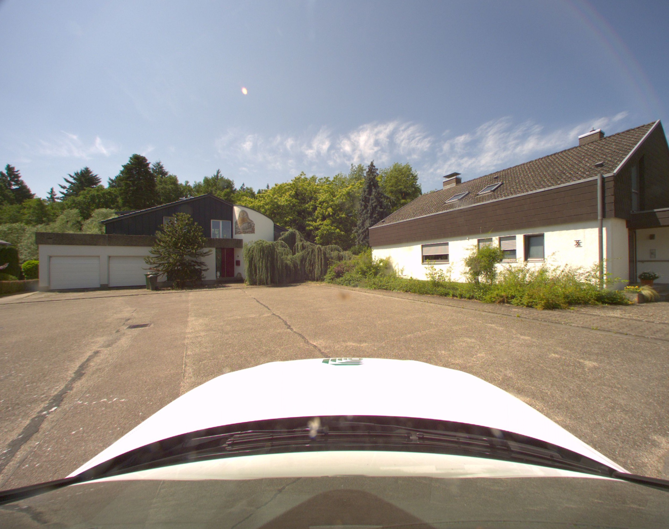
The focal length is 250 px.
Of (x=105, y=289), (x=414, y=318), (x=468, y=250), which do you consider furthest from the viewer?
(x=105, y=289)

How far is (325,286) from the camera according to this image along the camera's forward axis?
16.3 meters

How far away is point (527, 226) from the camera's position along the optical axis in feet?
33.6

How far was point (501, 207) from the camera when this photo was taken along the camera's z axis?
11.1 metres

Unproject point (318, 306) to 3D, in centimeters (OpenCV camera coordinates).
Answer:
(-71, 151, 879)

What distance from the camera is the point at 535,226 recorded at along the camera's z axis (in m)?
10.2

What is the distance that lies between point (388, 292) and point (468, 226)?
206 inches

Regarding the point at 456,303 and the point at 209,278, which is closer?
the point at 456,303

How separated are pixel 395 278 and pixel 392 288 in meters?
1.57

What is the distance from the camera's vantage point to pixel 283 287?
16.2m

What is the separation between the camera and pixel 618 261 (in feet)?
28.5

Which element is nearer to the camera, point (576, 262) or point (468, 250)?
point (576, 262)

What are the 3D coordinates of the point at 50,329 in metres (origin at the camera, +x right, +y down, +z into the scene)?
(-7.45, 1.69, 6.45)

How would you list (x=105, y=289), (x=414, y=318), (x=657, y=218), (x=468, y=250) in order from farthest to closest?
(x=105, y=289) → (x=468, y=250) → (x=657, y=218) → (x=414, y=318)

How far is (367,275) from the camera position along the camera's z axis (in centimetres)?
1564

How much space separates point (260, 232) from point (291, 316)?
15677 mm

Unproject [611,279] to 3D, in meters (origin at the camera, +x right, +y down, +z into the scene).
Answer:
(8.85, 0.54, 8.14)

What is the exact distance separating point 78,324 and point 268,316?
529 cm

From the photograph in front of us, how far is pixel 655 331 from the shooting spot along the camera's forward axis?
4.81m

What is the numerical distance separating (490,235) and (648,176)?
19.8 ft

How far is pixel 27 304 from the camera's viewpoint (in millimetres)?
11565

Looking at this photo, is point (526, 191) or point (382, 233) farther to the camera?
point (382, 233)

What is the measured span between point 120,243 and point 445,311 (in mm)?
20581
